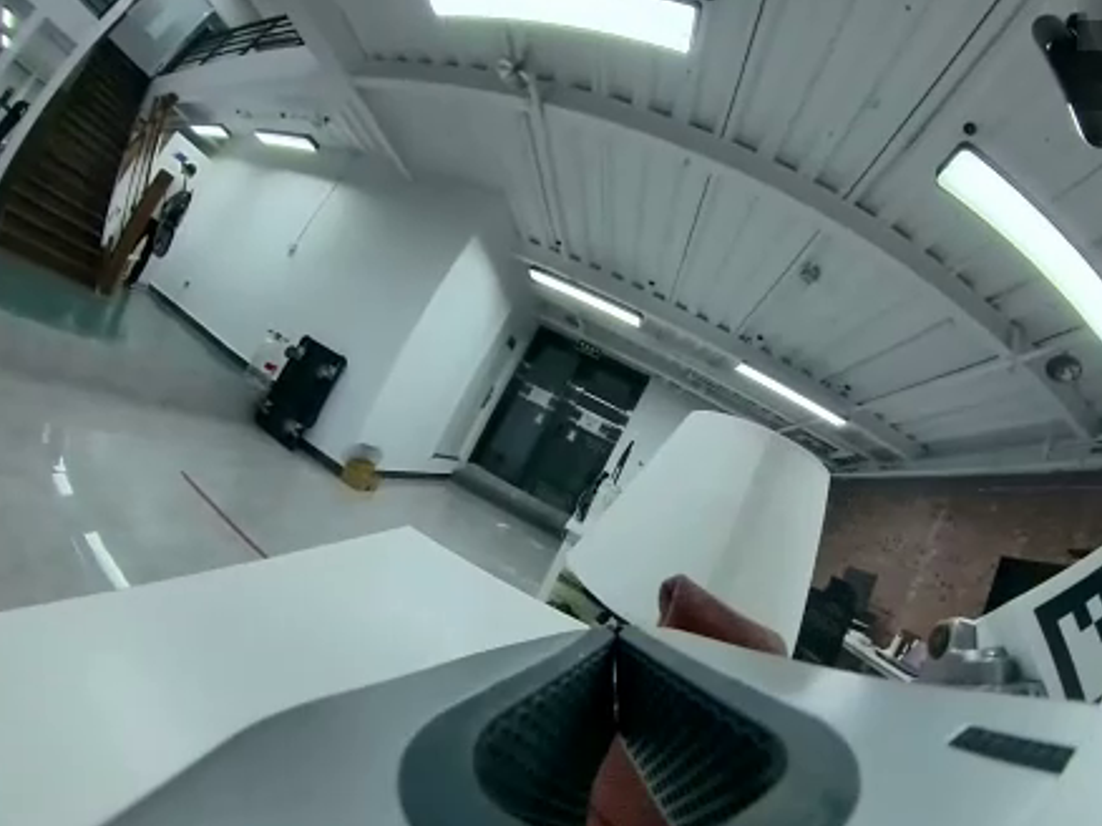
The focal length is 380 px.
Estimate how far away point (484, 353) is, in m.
3.953
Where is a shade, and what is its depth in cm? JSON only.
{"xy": [720, 525], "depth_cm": 24.0}
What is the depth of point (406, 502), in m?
3.082
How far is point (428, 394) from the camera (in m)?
3.384
